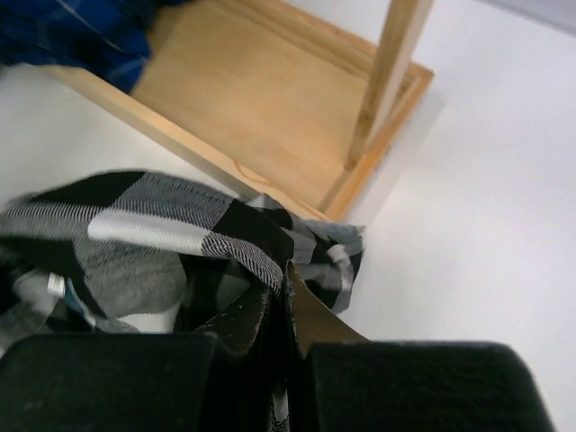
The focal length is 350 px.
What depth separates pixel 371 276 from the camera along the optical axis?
0.382 meters

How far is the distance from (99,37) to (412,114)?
0.391m

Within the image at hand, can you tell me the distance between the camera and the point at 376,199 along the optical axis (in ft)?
1.351

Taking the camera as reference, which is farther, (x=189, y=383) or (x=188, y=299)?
(x=188, y=299)

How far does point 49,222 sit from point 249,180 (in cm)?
25.2

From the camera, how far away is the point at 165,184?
5.56 inches

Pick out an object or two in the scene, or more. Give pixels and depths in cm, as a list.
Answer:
- shirt (180, 225): 11.9 cm

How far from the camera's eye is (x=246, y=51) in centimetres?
48.2

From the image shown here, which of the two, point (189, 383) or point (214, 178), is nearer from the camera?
point (189, 383)

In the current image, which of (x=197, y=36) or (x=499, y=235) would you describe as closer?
(x=499, y=235)

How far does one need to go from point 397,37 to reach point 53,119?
1.466 feet

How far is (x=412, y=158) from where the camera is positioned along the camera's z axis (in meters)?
0.428

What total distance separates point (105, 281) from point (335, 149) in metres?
0.334

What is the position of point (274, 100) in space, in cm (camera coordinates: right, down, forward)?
(-1.8, -15.3, 45.5)

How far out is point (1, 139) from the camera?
453 mm

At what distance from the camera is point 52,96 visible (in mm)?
472

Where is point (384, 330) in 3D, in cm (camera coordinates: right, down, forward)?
(10.0, 11.6, 36.3)

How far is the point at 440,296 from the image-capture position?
37.3 centimetres
